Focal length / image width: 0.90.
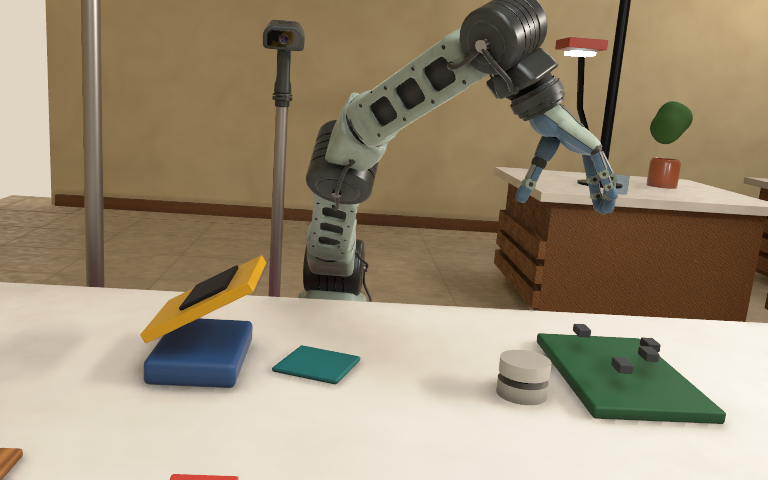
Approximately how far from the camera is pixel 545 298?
3819 mm

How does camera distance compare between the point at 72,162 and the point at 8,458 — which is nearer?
the point at 8,458

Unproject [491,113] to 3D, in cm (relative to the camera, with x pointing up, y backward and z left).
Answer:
(113.9, -621.7, -96.8)

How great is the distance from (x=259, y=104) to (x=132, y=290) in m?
5.008

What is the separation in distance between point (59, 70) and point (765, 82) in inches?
247.15

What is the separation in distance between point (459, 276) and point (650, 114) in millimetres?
2815

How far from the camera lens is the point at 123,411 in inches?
32.75

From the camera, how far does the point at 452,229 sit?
6.379 meters

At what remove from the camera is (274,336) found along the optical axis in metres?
1.113

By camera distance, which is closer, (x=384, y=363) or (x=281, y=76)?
(x=384, y=363)

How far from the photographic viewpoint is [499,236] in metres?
4.680

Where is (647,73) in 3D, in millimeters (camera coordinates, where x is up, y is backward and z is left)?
(1499, -6215, -2372)

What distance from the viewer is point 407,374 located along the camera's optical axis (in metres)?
1.003

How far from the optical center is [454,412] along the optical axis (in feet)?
2.933

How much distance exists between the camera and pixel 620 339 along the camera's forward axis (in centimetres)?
116.8

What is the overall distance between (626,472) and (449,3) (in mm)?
5712

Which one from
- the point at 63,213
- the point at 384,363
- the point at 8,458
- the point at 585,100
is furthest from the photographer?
the point at 585,100

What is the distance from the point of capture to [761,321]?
4.245 m

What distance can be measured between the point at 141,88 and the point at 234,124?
846 millimetres

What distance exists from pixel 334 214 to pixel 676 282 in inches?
122.43

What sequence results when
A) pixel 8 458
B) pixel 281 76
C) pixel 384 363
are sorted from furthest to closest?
1. pixel 281 76
2. pixel 384 363
3. pixel 8 458

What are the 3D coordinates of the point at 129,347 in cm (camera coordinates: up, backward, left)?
(-16.0, -102.5, 37.8)
